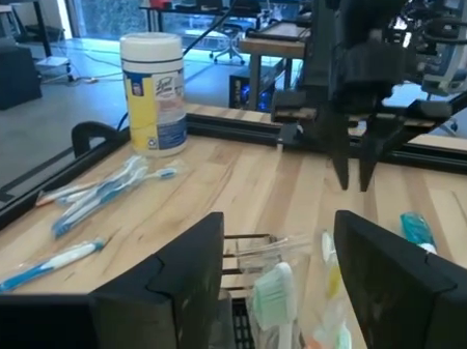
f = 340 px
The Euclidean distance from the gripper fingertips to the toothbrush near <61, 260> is 0.375 m.
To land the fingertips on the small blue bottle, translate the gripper 0.208 m to the right, 0.178 m down and 0.291 m forward.
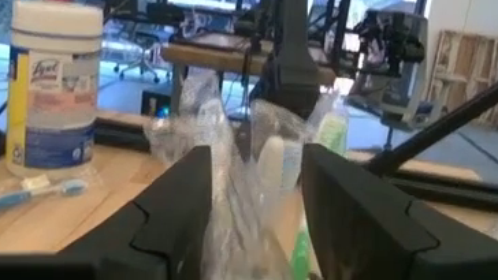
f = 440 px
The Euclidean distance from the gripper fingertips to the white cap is 0.448 m.
